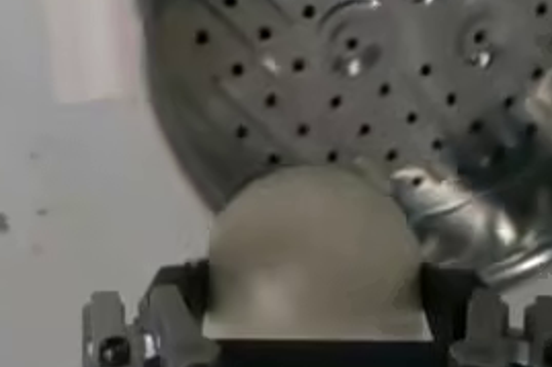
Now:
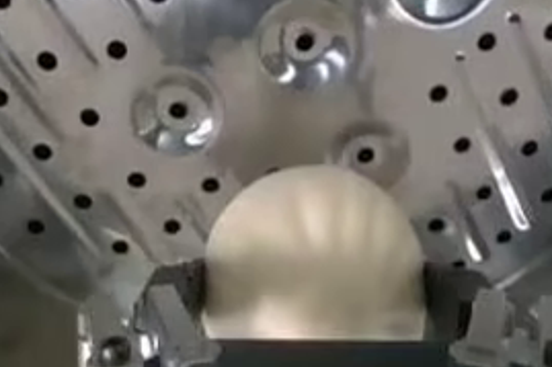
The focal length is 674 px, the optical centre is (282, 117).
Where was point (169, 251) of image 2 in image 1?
[363, 148]
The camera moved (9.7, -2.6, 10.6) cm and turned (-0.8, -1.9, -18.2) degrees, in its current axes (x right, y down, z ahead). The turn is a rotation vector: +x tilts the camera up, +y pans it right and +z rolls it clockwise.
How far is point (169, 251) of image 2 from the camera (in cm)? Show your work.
In image 1: (363, 148)
Lens distortion: small
Without the rotation = (363, 148) rotated by (0.8, 1.9, 18.2) degrees = (373, 166)
Disparity in x = 373 - 169 = 204 px
Pixels from centre = 373 - 282 = 91 px
Depth = (focal length × move right - pixels from centre × move ahead) / disparity = (674 × 9.7 - 91 × 10.6) / 204 = (6537.8 - 964.6) / 204 = 5573.2 / 204 = 27.3 cm
